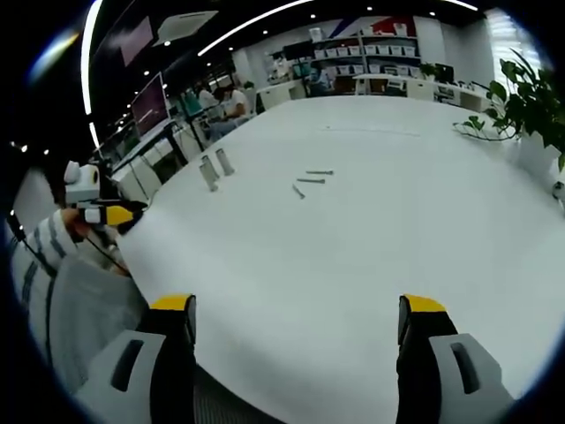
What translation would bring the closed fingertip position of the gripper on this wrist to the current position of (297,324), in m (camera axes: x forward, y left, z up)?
(0.031, -0.002, -0.041)

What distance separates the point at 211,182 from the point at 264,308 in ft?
0.999

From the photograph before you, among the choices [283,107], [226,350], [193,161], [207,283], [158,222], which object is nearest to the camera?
[226,350]

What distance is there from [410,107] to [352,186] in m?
0.637

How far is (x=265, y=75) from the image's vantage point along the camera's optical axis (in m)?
4.417

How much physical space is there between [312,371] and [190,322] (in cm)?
12.1

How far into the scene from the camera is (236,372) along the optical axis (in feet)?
0.419

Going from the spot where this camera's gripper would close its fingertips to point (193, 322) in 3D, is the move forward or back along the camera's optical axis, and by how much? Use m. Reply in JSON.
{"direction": "back", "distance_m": 0.057}

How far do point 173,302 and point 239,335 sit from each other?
0.398 feet

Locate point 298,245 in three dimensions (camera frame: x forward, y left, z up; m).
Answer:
(0.226, -0.009, -0.036)

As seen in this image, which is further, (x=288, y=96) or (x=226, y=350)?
(x=288, y=96)

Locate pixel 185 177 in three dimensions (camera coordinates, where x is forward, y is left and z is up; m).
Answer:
(0.504, 0.325, 0.117)

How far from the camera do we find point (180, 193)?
0.431 metres

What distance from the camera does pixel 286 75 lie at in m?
3.628

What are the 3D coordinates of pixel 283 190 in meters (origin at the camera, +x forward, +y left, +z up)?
(0.317, 0.013, 0.043)

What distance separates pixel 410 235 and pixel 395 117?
19.14 inches

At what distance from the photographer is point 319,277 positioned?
188mm

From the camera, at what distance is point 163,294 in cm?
21.1

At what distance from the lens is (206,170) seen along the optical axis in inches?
15.07

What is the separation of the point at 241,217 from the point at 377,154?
0.940 ft

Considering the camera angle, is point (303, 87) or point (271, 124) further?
point (303, 87)

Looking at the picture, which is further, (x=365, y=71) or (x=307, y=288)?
(x=365, y=71)

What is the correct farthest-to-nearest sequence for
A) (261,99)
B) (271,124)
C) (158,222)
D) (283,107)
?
(261,99), (283,107), (271,124), (158,222)

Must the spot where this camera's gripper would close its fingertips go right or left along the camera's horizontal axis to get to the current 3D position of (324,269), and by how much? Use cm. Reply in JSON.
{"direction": "right", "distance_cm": 3.1}

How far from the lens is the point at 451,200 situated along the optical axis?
20.4 centimetres

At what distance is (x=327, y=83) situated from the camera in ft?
11.494

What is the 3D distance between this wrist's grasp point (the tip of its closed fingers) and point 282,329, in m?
0.057
